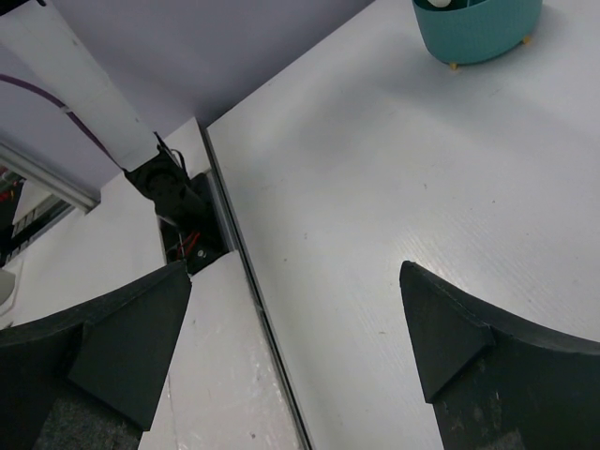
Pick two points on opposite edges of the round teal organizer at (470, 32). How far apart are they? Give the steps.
Physical span ≈ 12.8 cm
Edge pixels: (422, 34), (529, 34)
Span in the image = 529 - 422 = 107 px
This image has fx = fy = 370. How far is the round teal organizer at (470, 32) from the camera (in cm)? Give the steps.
Depth = focal length × physical span / span in the image = 370 × 12.8 / 107 = 44.3 cm
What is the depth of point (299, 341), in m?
0.404
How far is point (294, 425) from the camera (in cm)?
35.7
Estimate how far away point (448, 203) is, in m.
0.405
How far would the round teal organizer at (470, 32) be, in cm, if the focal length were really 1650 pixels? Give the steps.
Depth = focal length × physical span / span in the image = 1650 × 12.8 / 107 = 197.4 cm
